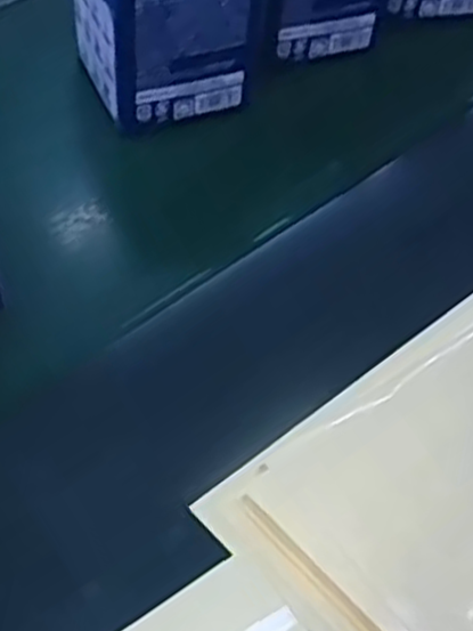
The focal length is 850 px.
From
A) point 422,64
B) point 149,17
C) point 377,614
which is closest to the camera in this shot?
point 377,614

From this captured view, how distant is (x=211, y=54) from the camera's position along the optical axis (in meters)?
0.475

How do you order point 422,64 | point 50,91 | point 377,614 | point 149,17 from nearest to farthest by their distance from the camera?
1. point 377,614
2. point 149,17
3. point 50,91
4. point 422,64

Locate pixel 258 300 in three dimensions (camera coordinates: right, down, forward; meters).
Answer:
(0.016, -0.010, 0.653)

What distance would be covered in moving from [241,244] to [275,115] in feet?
0.296

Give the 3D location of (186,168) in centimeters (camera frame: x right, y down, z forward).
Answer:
(-3.3, -9.3, 56.9)

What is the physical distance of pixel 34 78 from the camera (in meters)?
0.533

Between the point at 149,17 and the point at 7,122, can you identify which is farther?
the point at 7,122

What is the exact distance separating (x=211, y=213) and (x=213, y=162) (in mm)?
37

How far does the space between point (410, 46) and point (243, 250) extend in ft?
0.555

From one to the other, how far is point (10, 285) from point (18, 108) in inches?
4.42

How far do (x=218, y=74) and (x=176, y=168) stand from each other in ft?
0.307

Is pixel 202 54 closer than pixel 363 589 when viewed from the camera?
No

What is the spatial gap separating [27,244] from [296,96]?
19.6 centimetres

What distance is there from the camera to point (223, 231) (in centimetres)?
60.1

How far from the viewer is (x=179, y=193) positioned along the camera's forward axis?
0.577 m

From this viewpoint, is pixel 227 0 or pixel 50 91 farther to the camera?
pixel 50 91

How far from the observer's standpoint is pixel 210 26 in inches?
18.21

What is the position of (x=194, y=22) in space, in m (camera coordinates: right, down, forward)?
(-0.022, -0.146, 0.457)

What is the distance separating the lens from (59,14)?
51.6 cm

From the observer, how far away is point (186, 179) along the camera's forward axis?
57.4 cm

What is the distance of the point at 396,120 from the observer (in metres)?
0.613

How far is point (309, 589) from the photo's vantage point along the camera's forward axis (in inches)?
12.79
